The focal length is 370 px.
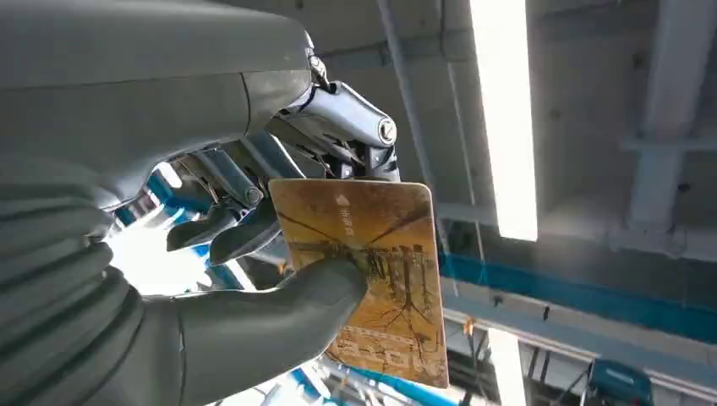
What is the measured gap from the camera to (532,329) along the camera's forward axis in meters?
2.167

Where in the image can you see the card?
(372,270)

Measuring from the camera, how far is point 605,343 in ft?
6.580

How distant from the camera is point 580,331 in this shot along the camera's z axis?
6.840 ft

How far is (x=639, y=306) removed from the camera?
191.0 centimetres

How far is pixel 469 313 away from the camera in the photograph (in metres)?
2.344

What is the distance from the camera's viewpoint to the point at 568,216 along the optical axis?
1.850 meters

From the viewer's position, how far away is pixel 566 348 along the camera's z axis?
6.793 feet
